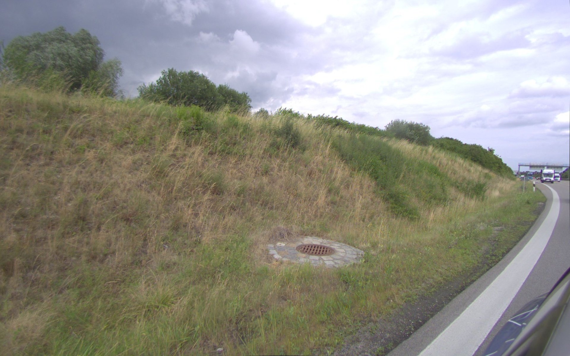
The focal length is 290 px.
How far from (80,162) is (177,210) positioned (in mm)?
2185

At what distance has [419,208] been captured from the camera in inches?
503

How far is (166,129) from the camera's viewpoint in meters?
8.95

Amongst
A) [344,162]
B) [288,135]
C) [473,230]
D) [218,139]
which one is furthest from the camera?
[344,162]

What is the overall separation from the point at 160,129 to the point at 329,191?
19.2 ft

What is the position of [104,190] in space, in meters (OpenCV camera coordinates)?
(-3.50, 0.31, 5.85)

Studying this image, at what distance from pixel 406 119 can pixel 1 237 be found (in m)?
59.9

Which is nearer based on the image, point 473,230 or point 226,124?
point 473,230

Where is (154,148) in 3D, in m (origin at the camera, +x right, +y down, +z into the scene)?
(-3.45, -0.69, 8.01)

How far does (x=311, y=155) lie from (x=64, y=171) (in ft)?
26.5

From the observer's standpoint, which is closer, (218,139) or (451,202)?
(218,139)

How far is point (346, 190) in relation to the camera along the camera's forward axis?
1076 centimetres

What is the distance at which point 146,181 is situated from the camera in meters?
6.61

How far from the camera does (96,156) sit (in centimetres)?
664

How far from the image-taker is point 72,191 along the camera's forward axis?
5.58 meters

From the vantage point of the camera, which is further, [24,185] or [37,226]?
[24,185]

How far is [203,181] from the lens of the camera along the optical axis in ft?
24.5

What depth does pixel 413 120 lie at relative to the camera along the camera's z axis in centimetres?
5399

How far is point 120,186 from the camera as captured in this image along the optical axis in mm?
6185

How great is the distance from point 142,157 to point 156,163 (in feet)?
1.34

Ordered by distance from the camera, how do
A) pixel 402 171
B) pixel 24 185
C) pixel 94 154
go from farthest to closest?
pixel 402 171 > pixel 94 154 > pixel 24 185

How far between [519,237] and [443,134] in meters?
68.2

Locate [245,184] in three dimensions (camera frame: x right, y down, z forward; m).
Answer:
(-0.93, 0.25, 7.65)
